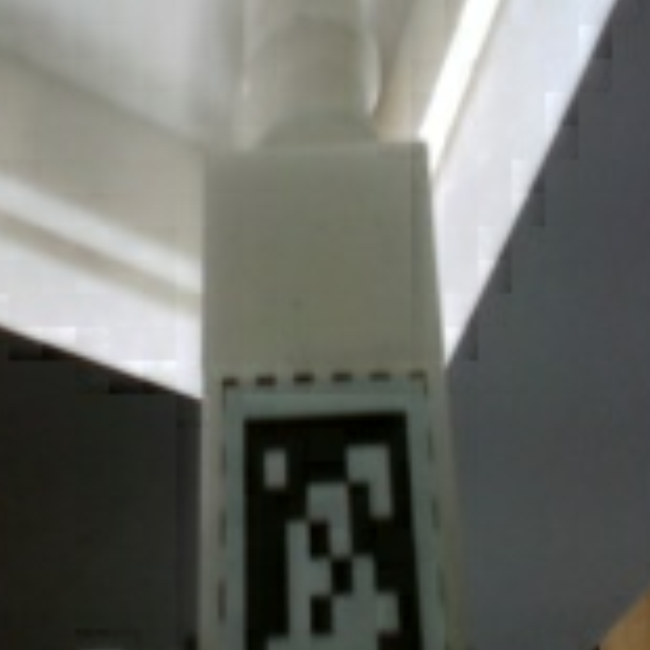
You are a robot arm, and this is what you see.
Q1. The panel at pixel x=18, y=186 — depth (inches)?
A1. 6.2

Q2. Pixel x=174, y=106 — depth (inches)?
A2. 7.1

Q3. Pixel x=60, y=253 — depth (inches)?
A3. 6.6

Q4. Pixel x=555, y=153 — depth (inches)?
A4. 7.7

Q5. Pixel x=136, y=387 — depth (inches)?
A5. 9.3

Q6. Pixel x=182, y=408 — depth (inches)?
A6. 9.5

